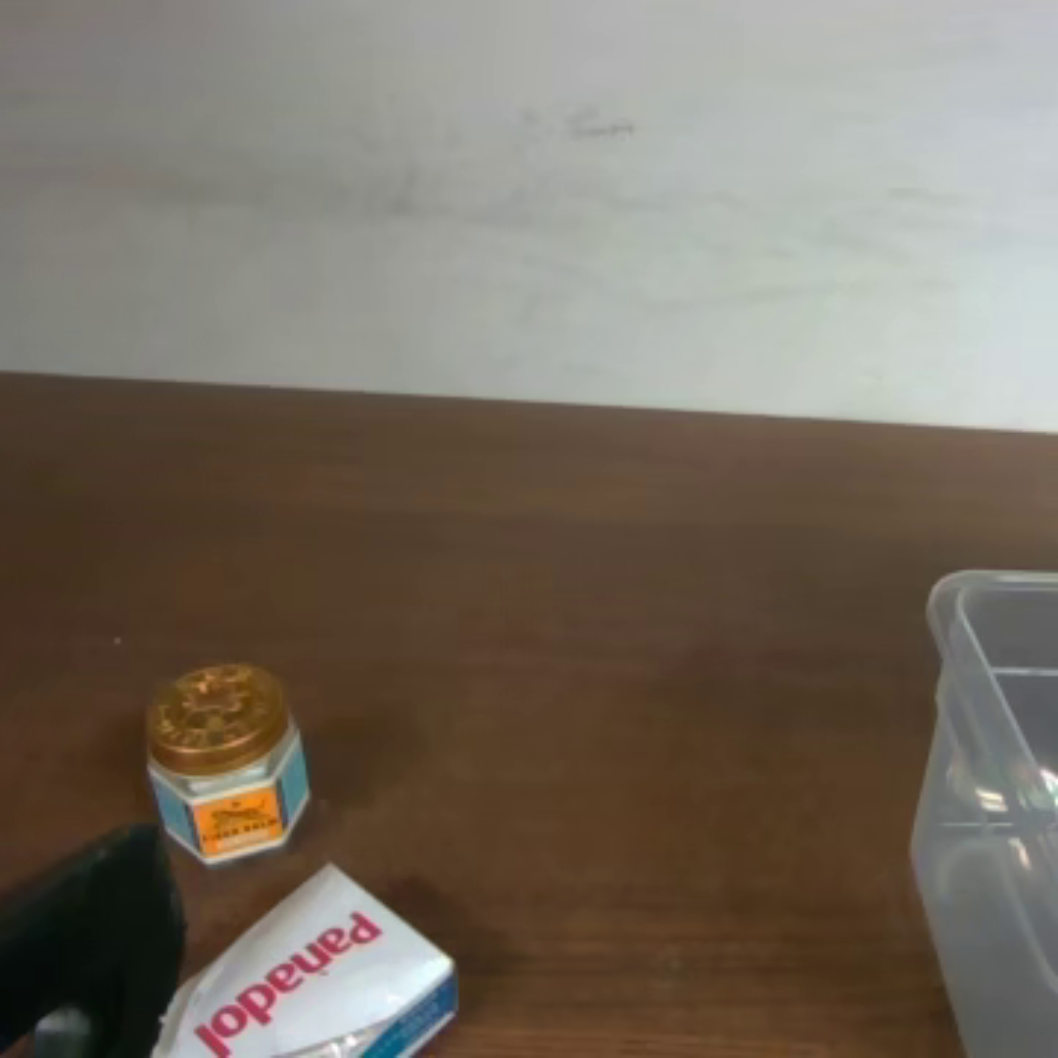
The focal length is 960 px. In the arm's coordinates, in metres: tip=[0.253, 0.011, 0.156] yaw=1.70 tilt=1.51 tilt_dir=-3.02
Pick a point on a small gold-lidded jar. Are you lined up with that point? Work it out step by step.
Small gold-lidded jar: pixel (224, 736)
Spot straight below the gripper: below the image
Offset right in the image ≈ -0.114 m
Offset up in the image ≈ 0.141 m
Image right, in the arm's axes = (cos(yaw), sin(yaw)) = (cos(1.70), sin(1.70)) = (-0.129, 0.992)
Image up, in the arm's axes = (-sin(yaw), cos(yaw)) = (-0.992, -0.129)
Move = offset right · image right + offset up · image up = -0.114 · (-0.129, 0.992) + 0.141 · (-0.992, -0.129) = (-0.125, -0.131) m
New position = tip + move = (0.253, 0.011) + (-0.125, -0.131) = (0.128, -0.120) m
Distance to move = √((-0.125)² + (-0.131)²) = 0.181 m
Lined up (within 0.02 m)? 0.181 ≥ 0.02, so no
